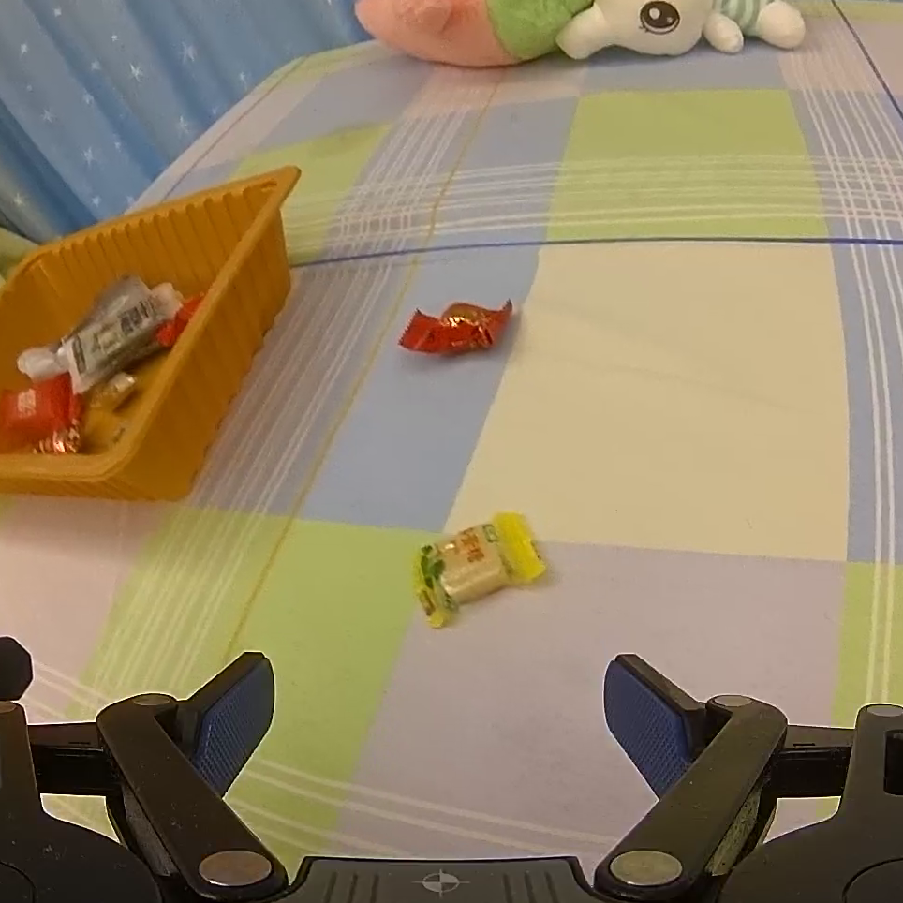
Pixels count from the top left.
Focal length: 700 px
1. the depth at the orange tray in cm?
34
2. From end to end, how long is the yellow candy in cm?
5
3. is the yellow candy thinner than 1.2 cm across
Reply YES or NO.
NO.
